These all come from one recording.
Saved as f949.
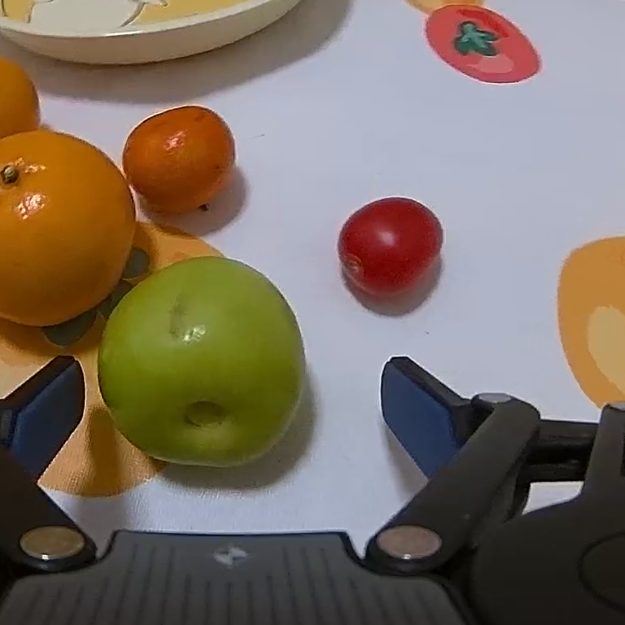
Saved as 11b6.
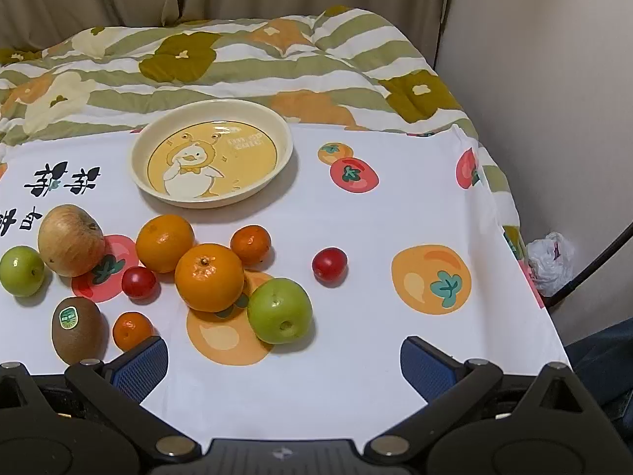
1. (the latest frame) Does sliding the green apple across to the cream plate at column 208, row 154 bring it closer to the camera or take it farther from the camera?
farther
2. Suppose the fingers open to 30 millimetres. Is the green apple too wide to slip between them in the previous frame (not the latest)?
yes
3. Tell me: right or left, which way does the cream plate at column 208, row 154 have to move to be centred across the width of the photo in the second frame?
right
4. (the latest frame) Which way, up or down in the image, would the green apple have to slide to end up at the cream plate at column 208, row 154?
up
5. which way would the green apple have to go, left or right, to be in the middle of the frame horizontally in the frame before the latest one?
right
